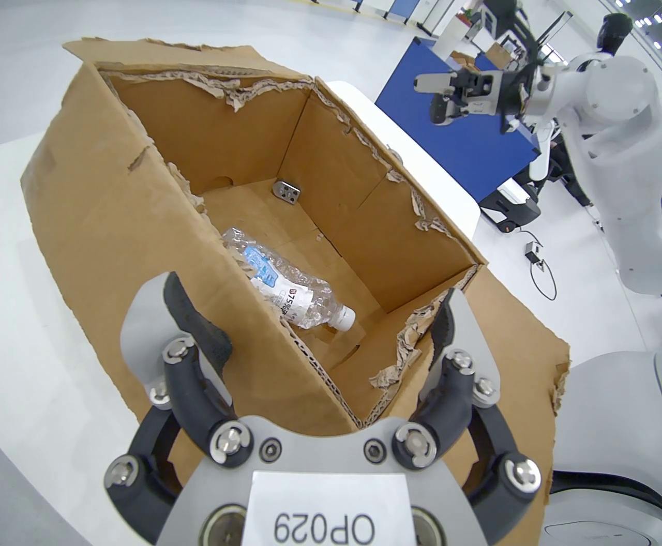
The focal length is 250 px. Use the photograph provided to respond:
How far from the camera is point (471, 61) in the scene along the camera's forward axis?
1965 mm

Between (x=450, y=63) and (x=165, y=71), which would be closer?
(x=165, y=71)

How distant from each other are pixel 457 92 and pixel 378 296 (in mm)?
313

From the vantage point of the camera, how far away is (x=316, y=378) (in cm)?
12.1

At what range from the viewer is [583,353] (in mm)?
2006

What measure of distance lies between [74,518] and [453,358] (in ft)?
0.935

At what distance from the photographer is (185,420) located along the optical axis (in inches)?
2.60

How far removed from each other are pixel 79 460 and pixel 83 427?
0.025 m

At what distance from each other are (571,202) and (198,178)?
6.320 meters

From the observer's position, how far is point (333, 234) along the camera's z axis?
0.385 m

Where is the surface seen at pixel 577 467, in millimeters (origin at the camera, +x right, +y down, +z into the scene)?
(335, 246, 282)

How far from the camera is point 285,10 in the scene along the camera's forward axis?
2695 millimetres

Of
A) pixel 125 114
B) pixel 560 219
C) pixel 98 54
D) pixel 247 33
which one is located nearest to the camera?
pixel 125 114

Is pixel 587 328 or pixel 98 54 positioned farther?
pixel 587 328

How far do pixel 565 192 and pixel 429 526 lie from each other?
21.536 ft

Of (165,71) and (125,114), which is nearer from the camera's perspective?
(125,114)

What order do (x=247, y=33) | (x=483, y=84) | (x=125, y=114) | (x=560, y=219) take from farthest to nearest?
(x=560, y=219), (x=247, y=33), (x=483, y=84), (x=125, y=114)

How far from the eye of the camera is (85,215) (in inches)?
6.07

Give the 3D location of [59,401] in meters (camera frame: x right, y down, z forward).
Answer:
(-0.215, 0.100, 0.184)

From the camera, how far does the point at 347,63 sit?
267.7 centimetres

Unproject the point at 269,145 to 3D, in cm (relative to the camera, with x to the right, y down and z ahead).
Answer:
(-7.3, -18.8, 34.4)

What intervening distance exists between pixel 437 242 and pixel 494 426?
24.3cm

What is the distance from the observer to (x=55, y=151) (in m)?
0.161
